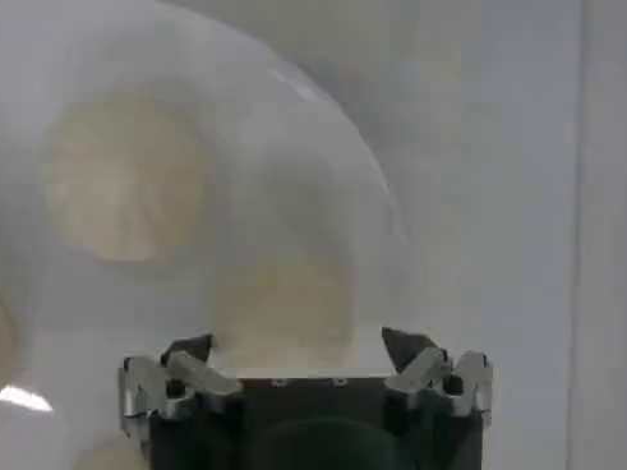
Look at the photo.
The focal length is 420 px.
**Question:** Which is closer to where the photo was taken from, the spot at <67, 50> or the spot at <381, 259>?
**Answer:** The spot at <67, 50>.

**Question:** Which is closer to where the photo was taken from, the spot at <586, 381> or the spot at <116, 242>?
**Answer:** The spot at <116, 242>.

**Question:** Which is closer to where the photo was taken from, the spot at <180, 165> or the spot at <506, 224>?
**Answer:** The spot at <180, 165>.

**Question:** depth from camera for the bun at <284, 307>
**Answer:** 9.6 inches.

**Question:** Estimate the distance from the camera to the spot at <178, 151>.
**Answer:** 8.7 inches.

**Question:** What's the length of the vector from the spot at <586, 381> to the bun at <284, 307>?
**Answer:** 9.1 inches.

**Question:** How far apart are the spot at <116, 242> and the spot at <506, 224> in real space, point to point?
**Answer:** 9.8 inches.

